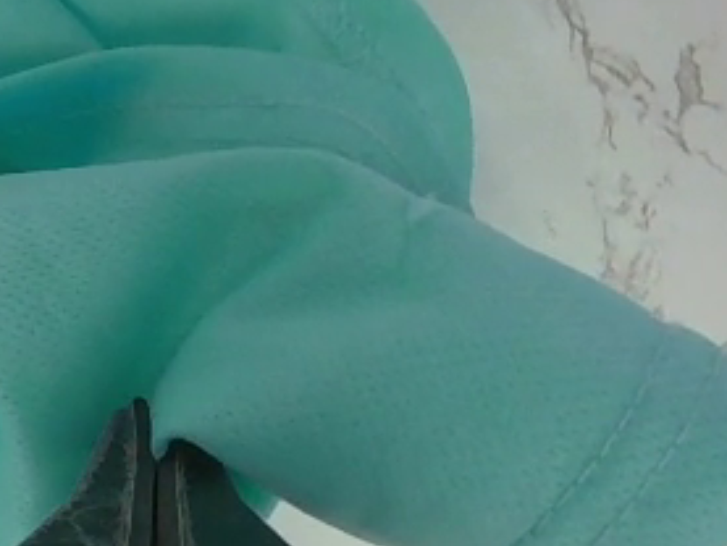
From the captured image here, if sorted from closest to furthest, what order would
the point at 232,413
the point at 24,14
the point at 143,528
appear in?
the point at 143,528 < the point at 232,413 < the point at 24,14

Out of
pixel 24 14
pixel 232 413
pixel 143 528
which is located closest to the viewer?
pixel 143 528

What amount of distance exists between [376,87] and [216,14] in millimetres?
32

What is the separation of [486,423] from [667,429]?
26mm

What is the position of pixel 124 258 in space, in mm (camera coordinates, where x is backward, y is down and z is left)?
(-141, -2, 33)

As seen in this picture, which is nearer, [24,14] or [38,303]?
[38,303]

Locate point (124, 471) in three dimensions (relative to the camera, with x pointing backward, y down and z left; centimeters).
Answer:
(-11.4, 2.3, 2.7)

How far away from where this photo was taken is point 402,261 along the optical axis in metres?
0.145

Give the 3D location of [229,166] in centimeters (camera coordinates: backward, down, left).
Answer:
(-14.2, -1.5, 1.9)

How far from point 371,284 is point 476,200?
6.7cm

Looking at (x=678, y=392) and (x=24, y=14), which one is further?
(x=24, y=14)

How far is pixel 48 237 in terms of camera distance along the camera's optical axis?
140 millimetres

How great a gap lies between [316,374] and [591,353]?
39mm

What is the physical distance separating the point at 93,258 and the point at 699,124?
0.124 metres

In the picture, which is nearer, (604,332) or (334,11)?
(604,332)

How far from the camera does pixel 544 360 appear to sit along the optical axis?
146 millimetres

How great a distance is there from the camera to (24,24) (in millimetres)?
177

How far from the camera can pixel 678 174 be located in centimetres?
21.1

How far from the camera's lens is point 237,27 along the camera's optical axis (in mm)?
185

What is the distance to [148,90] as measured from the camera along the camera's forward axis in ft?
0.586

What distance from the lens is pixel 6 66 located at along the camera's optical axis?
0.177 metres

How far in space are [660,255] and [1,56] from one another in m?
0.132

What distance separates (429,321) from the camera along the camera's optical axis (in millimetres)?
143
